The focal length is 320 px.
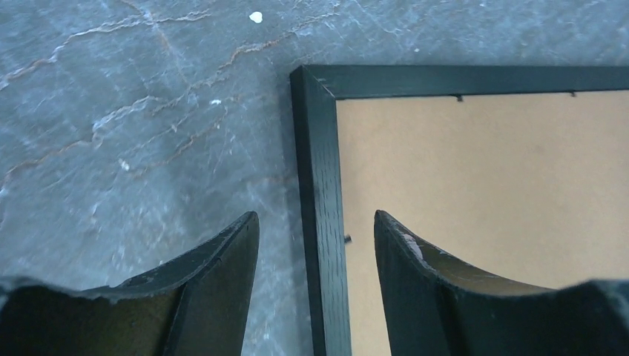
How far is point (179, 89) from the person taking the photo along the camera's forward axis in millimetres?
175

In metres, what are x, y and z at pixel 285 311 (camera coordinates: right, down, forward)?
(-0.023, 0.088, 0.211)

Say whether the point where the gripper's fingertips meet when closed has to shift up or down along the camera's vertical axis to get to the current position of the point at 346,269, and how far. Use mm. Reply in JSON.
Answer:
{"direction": "down", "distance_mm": 37}

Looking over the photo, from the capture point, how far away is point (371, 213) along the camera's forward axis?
20.3cm

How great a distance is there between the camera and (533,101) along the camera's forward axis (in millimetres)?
244

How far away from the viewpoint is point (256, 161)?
19.4cm

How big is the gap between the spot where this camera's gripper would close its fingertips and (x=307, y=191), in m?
0.045

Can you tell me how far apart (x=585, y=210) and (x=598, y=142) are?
2.39 inches

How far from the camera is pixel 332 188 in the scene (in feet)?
0.617

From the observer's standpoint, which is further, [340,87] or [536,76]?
[536,76]

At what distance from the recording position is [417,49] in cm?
22.5

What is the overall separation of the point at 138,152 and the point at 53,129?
0.126 feet

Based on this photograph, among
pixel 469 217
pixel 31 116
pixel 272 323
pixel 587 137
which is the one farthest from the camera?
pixel 587 137

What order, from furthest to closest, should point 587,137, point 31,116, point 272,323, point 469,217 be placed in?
point 587,137
point 469,217
point 272,323
point 31,116

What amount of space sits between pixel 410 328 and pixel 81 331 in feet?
0.256

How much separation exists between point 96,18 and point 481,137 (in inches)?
9.59

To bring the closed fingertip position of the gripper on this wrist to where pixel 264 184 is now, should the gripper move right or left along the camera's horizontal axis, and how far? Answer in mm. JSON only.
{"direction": "left", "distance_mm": 32}

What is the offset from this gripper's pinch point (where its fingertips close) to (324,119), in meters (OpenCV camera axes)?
(0.005, -0.052, 0.032)

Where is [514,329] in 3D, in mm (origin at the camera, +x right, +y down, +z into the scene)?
(29, 23, 48)

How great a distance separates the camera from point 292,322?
0.213 m

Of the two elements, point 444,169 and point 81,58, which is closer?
point 81,58

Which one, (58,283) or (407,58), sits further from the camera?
(407,58)

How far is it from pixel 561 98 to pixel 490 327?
27.8 centimetres

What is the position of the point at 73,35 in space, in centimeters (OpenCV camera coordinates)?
(-12.1, -7.0, 15.6)

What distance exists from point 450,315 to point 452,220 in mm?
177

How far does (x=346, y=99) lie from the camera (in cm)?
18.9

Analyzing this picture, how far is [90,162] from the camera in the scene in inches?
6.46
